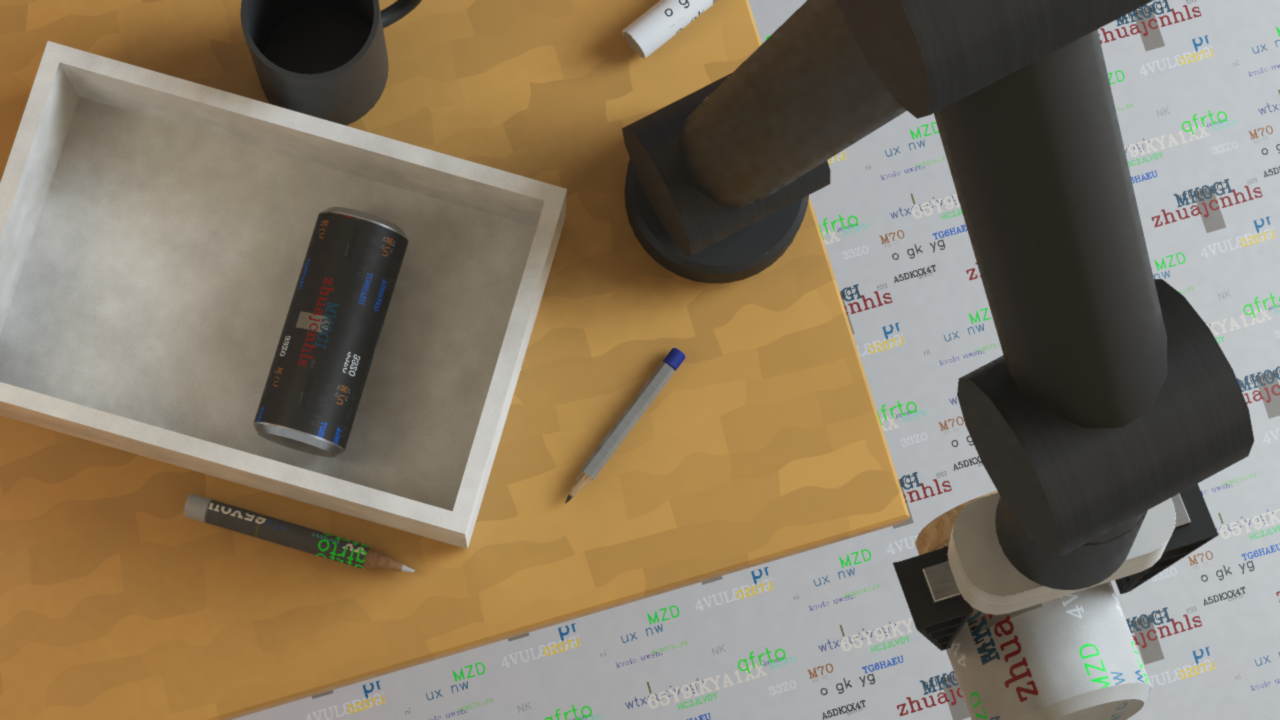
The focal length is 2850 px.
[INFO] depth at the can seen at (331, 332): 1.58 m
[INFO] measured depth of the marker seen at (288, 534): 1.60 m
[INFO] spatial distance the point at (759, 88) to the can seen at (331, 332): 0.41 m
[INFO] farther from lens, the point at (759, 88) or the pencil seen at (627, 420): the pencil seen at (627, 420)
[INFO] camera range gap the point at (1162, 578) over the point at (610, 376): 0.91 m
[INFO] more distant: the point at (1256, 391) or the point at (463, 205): the point at (1256, 391)
